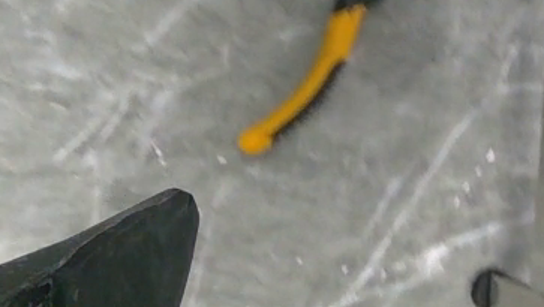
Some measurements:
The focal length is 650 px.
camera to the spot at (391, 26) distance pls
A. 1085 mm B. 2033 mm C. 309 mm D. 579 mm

C.

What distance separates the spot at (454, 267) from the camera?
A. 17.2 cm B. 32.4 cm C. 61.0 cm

B.

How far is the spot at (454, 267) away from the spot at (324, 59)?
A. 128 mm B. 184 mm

A.

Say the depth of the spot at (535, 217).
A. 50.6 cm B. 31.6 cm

B.

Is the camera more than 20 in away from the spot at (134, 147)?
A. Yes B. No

B.

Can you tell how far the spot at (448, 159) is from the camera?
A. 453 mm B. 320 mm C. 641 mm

B.

